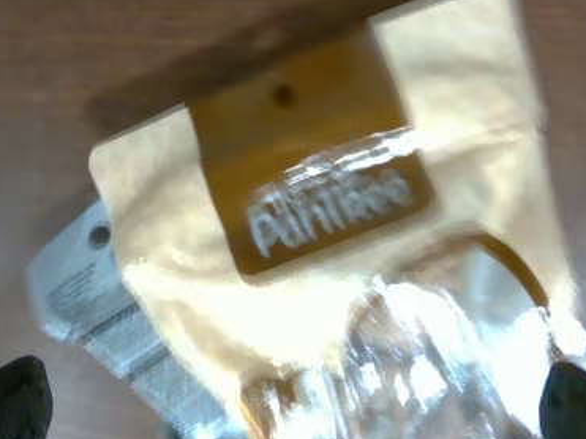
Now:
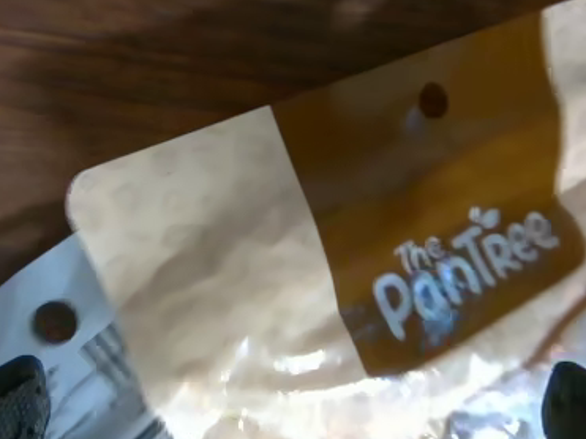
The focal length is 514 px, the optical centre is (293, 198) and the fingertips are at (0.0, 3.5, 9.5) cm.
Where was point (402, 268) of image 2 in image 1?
[274, 211]
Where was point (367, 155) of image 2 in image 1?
[246, 136]
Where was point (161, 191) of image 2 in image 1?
[133, 158]
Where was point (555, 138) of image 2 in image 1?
[395, 119]
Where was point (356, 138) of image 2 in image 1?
[239, 125]
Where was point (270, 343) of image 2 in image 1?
[181, 247]
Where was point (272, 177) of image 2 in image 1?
[186, 148]
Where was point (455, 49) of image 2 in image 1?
[302, 61]
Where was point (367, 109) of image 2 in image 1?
[241, 105]
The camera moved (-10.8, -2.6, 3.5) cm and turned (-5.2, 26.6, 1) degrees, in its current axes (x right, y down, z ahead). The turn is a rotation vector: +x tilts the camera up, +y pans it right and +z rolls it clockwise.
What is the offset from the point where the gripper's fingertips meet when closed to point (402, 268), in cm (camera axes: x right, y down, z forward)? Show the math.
In image 1: (274, 211)
Lens distortion: small
With the camera's turn undone = (274, 211) rotated by (5.2, -26.6, -1) degrees = (11, 165)
Parallax in x = 11 - 402 = -391 px
Pixels from centre = 11 - 293 = -282 px
Depth = (focal length · move right - pixels from centre · move ahead) / parallax = (514 · (-10.8) - (-282) · 3.5) / (-391) = (-5551.2 - (-987)) / (-391) = -4564.2 / (-391) = 11.7 cm
Right of the camera = (x - centre x) · depth / focal length = (402 - 293) · 11.7 / 514 = 2.5 cm
Down from the camera = (y - centre y) · depth / focal length = (268 - 198) · 11.7 / 514 = 1.6 cm
Offset = (right, down, depth) - fingertips = (2.5, 1.6, 11.7) - (0.0, 3.5, 9.5) = (2.5, -1.9, 2.2) cm
Between the fingers? no
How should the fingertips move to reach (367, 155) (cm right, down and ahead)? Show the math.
In image 1: (246, 136)
Lens distortion: small
With the camera's turn undone = (246, 136) rotated by (5.2, -26.6, -1) degrees = (-31, 75)
Parallax in x = -31 - 367 = -398 px
Pixels from centre = -31 - 293 = -324 px
Depth = (focal length · move right - pixels from centre · move ahead) / parallax = (514 · (-10.8) - (-324) · 3.5) / (-398) = (-5551.2 - (-1134)) / (-398) = -4417.2 / (-398) = 11.1 cm
Right of the camera = (x - centre x) · depth / focal length = (367 - 293) · 11.1 / 514 = 1.6 cm
Down from the camera = (y - centre y) · depth / focal length = (155 - 198) · 11.1 / 514 = -0.9 cm
Offset = (right, down, depth) - fingertips = (1.6, -0.9, 11.1) - (0.0, 3.5, 9.5) = (1.6, -4.4, 1.6) cm
Between the fingers? no
